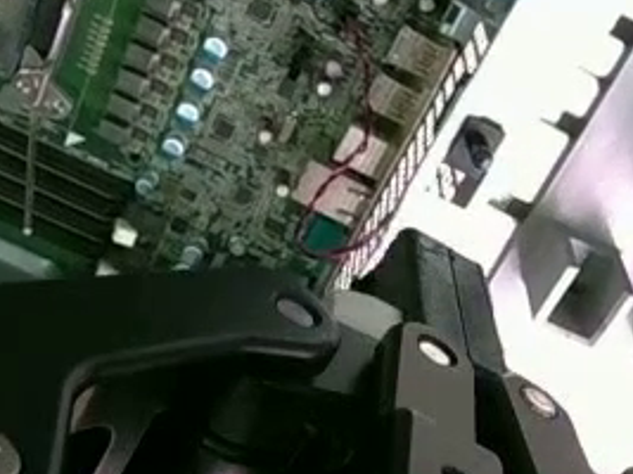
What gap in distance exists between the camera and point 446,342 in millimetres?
127

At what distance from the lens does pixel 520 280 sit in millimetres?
395

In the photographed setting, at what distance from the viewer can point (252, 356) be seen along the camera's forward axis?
0.352 ft

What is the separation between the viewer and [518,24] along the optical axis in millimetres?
187

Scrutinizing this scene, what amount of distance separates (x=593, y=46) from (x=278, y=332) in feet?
0.916

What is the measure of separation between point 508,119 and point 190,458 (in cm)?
11.3

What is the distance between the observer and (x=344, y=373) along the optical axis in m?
0.117

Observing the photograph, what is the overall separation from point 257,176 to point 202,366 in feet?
0.873

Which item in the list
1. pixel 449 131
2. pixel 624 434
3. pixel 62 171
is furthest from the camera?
pixel 624 434

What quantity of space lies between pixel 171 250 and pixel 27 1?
0.105 m

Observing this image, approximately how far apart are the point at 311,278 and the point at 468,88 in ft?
0.643

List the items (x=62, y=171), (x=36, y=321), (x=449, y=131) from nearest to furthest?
(x=36, y=321) → (x=449, y=131) → (x=62, y=171)

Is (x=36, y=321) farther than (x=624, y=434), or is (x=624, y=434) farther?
(x=624, y=434)

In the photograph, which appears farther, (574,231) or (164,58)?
(574,231)

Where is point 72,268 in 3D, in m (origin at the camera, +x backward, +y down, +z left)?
(-0.389, 0.014, 0.099)

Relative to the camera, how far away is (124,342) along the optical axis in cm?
9.7

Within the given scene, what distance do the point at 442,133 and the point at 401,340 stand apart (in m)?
0.086

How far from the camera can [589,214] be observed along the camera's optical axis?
0.378 meters

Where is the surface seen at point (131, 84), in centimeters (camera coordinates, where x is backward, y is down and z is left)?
(-34.7, -5.4, 6.6)

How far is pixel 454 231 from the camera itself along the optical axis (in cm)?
20.6

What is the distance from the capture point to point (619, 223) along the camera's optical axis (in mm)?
378

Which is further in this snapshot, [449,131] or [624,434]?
[624,434]

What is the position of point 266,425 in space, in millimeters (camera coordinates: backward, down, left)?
(-110, 22, 6)
